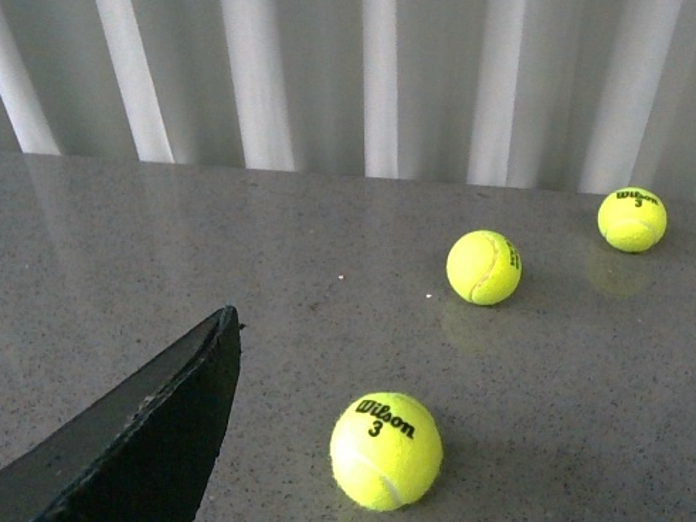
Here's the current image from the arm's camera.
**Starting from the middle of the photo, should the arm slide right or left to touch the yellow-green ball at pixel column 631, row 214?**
right

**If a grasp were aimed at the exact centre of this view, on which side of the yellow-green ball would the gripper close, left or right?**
left

